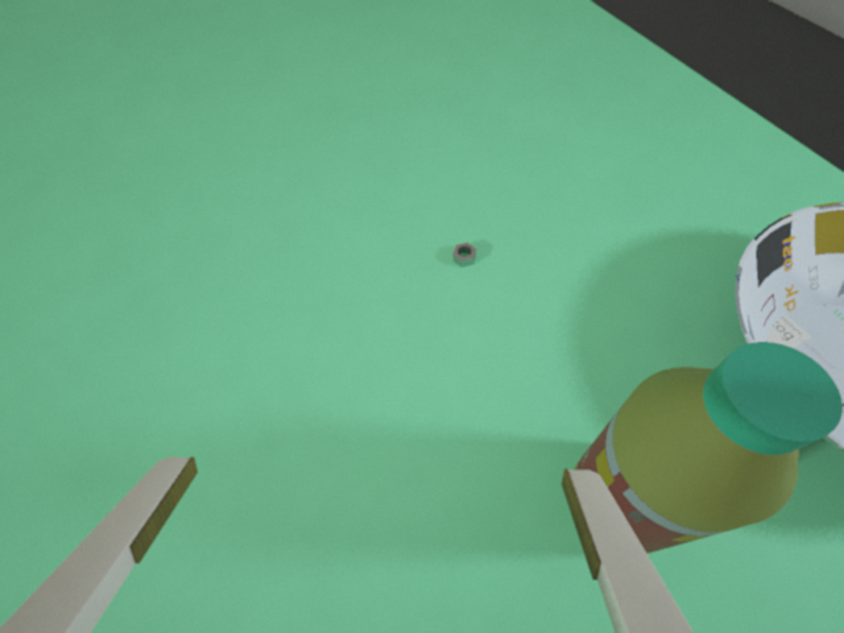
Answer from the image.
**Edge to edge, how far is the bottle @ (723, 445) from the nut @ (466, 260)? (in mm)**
about 154 millimetres

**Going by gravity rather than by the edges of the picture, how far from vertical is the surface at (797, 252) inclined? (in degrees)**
about 36 deg

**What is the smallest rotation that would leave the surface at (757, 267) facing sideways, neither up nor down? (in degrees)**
about 35 deg

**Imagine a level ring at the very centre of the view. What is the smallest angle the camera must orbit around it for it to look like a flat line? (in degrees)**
about 58 deg

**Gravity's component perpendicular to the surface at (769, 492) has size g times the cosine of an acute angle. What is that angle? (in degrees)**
about 62 deg

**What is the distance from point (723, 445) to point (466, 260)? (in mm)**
about 228 millimetres

